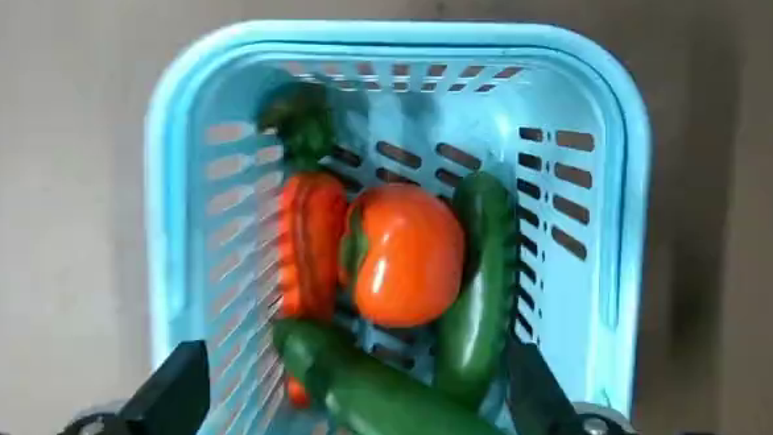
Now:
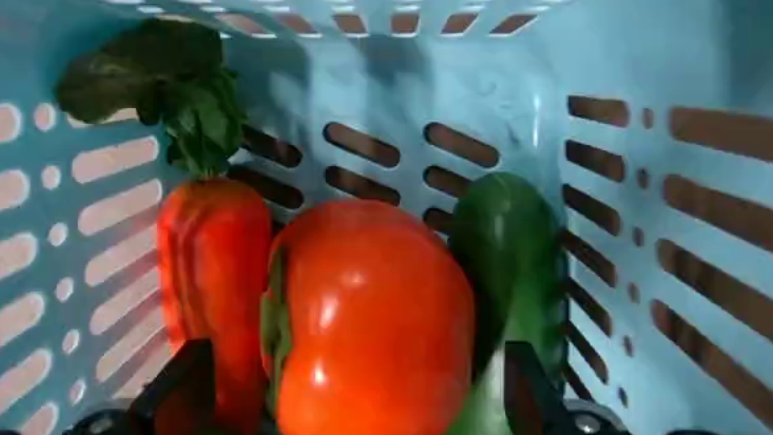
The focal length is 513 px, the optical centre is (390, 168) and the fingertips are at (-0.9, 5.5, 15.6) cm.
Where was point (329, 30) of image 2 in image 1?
[387, 88]
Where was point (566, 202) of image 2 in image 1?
[518, 188]
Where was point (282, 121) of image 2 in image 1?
[351, 140]
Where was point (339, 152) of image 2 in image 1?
[385, 159]
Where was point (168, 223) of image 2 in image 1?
[291, 194]
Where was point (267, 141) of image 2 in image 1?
[340, 151]
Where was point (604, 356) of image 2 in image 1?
[534, 268]
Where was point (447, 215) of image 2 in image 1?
[449, 198]
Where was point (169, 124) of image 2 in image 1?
[288, 139]
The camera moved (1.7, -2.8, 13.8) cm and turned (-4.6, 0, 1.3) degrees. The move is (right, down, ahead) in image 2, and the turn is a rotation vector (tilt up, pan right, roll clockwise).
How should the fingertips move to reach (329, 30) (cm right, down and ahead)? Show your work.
Match in image 1: (387, 88)
Lens distortion: small
With the camera's turn undone = (387, 88) rotated by (4.6, 0, -1.3) degrees = (385, 45)
Shift in x = 385 − 329 = 56 px
Pixels from centre = 385 − 390 = -5 px
Depth = (focal length × move right − pixels from centre × move ahead) ÷ shift = (513 × 1.7 − (-5) × 13.8) ÷ 56 = (872.1 − (-69)) ÷ 56 = 941.1 ÷ 56 = 16.8 cm
Right of the camera = (x − centre x) × depth ÷ focal length = (329 − 390) × 16.8 ÷ 513 = -2.0 cm
Down from the camera = (y − centre y) × depth ÷ focal length = (30 − 168) × 16.8 ÷ 513 = -4.5 cm
From the fingertips = (right, down, depth) − fingertips = (-2.0, -4.5, 16.8) − (-0.9, 5.5, 15.6) = (-1.1, -10.0, 1.2) cm
Would the fingertips close on that exact spot? no
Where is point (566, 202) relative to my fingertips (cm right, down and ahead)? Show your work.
Match in image 1: (518, 188)
Lens distortion: small
With the camera's turn undone = (518, 188) rotated by (4.6, 0, -1.3) degrees = (518, 144)
Shift in y = 144 − 202 = -58 px
Pixels from centre = 144 − 168 = -24 px
Depth = (focal length × move down − pixels from centre × move ahead) ÷ shift = (513 × (-2.8) − (-24) × 13.8) ÷ (-58) = (-1436.4 − (-331.2)) ÷ (-58) = -1105.2 ÷ (-58) = 19.1 cm
Right of the camera = (x − centre x) × depth ÷ focal length = (566 − 390) × 19.1 ÷ 513 = 6.6 cm
Down from the camera = (y − centre y) × depth ÷ focal length = (202 − 168) × 19.1 ÷ 513 = 1.3 cm
From the fingertips = (right, down, depth) − fingertips = (6.6, 1.3, 19.1) − (-0.9, 5.5, 15.6) = (7.5, -4.2, 3.5) cm
Would the fingertips close on that exact spot? no
